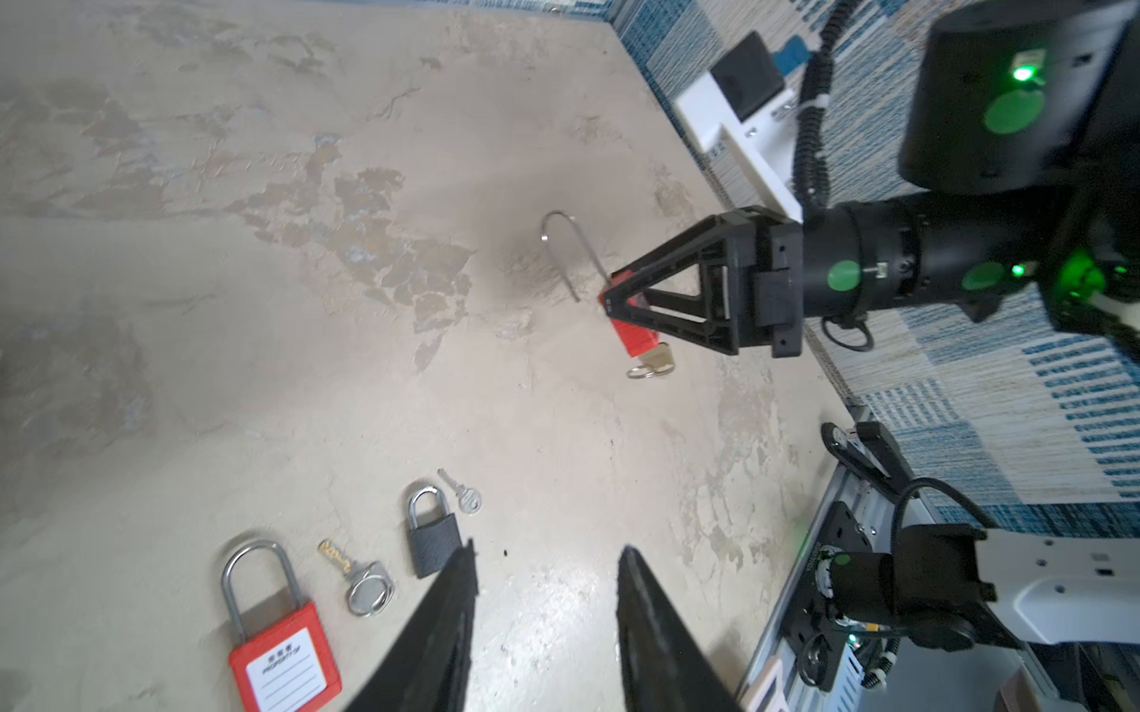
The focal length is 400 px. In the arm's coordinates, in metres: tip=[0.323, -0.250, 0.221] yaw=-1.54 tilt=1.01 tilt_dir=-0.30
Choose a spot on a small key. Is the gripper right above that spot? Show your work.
Small key: pixel (469, 495)
Going straight down, the gripper lands at: (396, 564)
Gap right in the picture ≈ 0.044 m
Gap up in the picture ≈ 0.042 m
Picture right, in the arm's axes = (cos(yaw), sin(yaw)) = (cos(-1.54), sin(-1.54)) = (0.031, -1.000)
Picture up, in the arm's axes = (-sin(yaw), cos(yaw)) = (1.000, 0.031)
Move = gap right * picture right + gap up * picture up = 0.044 * (0.031, -1.000) + 0.042 * (1.000, 0.031) = (0.043, -0.043) m
Goal = tip + move = (0.323, -0.250) + (0.043, -0.043) = (0.366, -0.293) m
Length of the move = sqrt(0.043^2 + (-0.043)^2) = 0.061 m
Lined up (within 0.02 m)? 0.061 >= 0.02, so no
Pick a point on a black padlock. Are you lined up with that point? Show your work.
Black padlock: pixel (433, 540)
Going straight down, the gripper lands at: (396, 564)
Gap right in the picture ≈ 0.019 m
Gap up in the picture ≈ 0.013 m
Picture right, in the arm's axes = (cos(yaw), sin(yaw)) = (cos(-1.54), sin(-1.54)) = (0.031, -1.000)
Picture up, in the arm's axes = (-sin(yaw), cos(yaw)) = (1.000, 0.031)
Move = gap right * picture right + gap up * picture up = 0.019 * (0.031, -1.000) + 0.013 * (1.000, 0.031) = (0.014, -0.019) m
Goal = tip + move = (0.323, -0.250) + (0.014, -0.019) = (0.337, -0.269) m
Length of the move = sqrt(0.014^2 + (-0.019)^2) = 0.024 m
Lined up (within 0.02 m)? 0.024 >= 0.02, so no
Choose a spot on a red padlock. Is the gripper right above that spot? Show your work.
Red padlock: pixel (287, 673)
Going straight down, the gripper lands at: (396, 564)
Gap right in the picture ≈ -0.048 m
Gap up in the picture ≈ -0.046 m
Picture right, in the arm's axes = (cos(yaw), sin(yaw)) = (cos(-1.54), sin(-1.54)) = (0.031, -1.000)
Picture up, in the arm's axes = (-sin(yaw), cos(yaw)) = (1.000, 0.031)
Move = gap right * picture right + gap up * picture up = -0.048 * (0.031, -1.000) + (-0.046) * (1.000, 0.031) = (-0.047, 0.047) m
Goal = tip + move = (0.323, -0.250) + (-0.047, 0.047) = (0.276, -0.203) m
Length of the move = sqrt((-0.047)^2 + 0.047^2) = 0.066 m
Lined up (within 0.02 m)? 0.066 >= 0.02, so no
